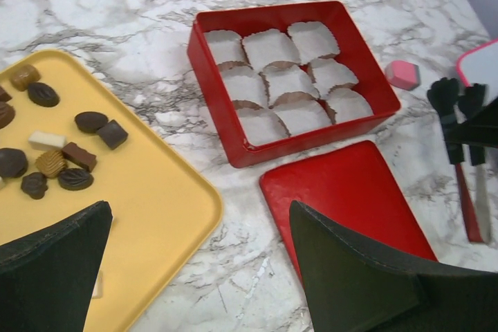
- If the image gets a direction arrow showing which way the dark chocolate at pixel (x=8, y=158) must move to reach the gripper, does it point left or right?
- Right
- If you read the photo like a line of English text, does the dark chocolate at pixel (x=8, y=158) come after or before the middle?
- Before
